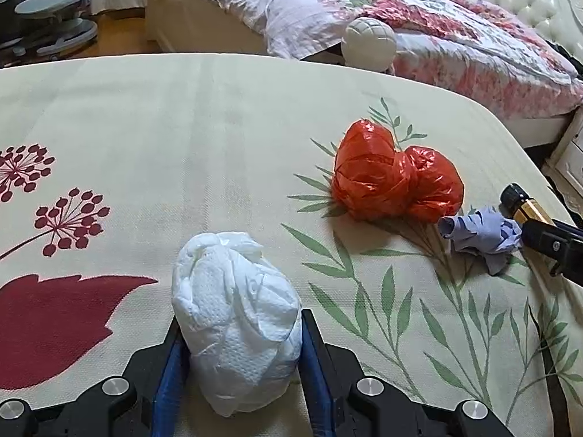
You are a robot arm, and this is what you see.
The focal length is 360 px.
Q: Is the white tissue wad too wide to be grasped by fingers that can open only to 2 cm?
A: yep
Q: On screen, must the red plastic bag @ 379,179 move down or up to reach the white tissue wad?
A: down
Q: Quick one: is the lilac cloth scrap farther from the lens than the white tissue wad, or closer?
A: farther
Q: Which direction, right or left, gets the red plastic bag @ 379,179 over to the white tissue wad?
A: left
Q: answer left or right: which way must the lilac cloth scrap move to be horizontally centred in the image?
A: left
Q: Tell me whether the white tissue wad has to head closer to the camera or farther from the camera to reach the red plastic bag @ 379,179.
A: farther
Q: Determine whether the lilac cloth scrap is down or up from the white tissue wad in the image.
A: up
